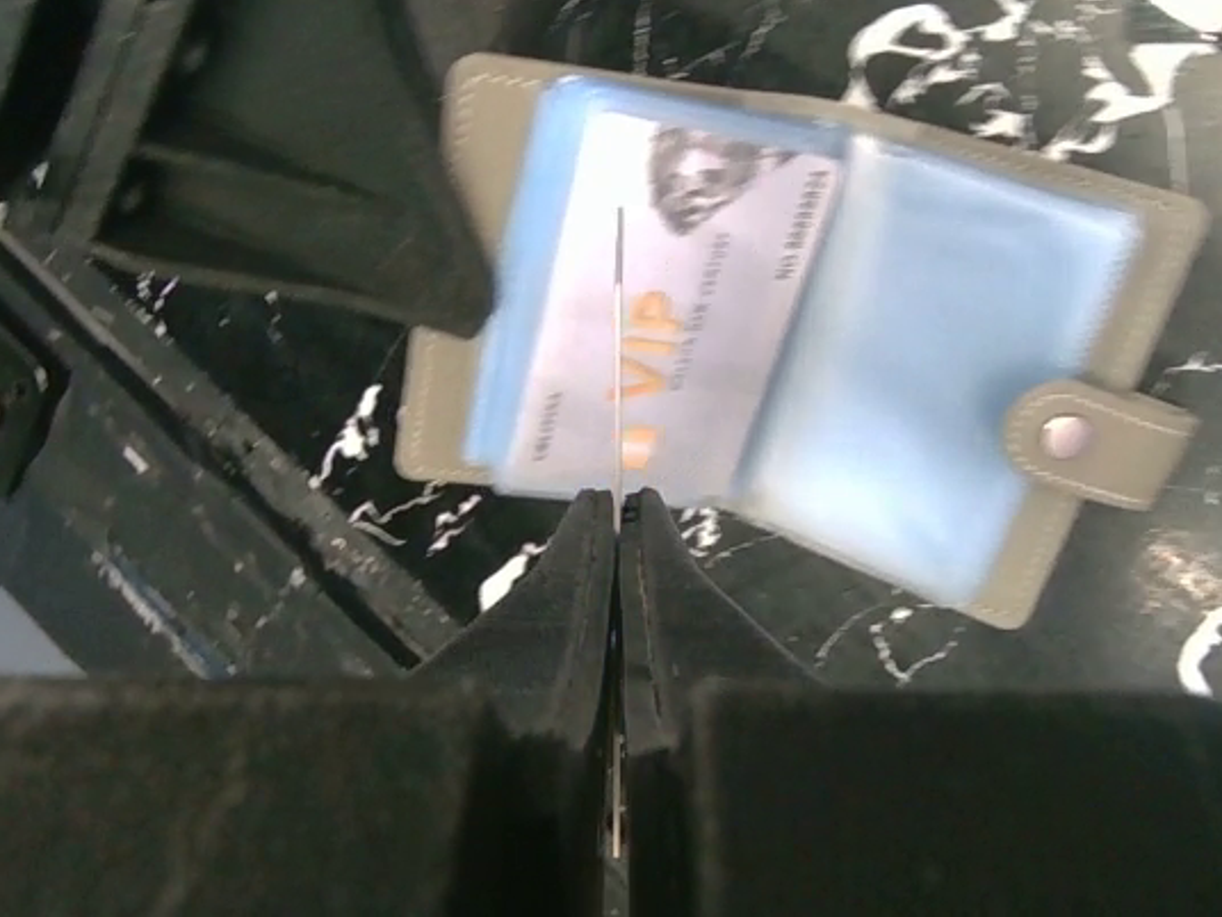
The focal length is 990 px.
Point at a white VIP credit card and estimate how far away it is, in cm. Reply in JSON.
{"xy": [719, 197], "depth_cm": 19.9}
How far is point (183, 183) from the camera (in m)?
0.172
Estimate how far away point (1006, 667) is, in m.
0.237
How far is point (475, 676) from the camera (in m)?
0.078
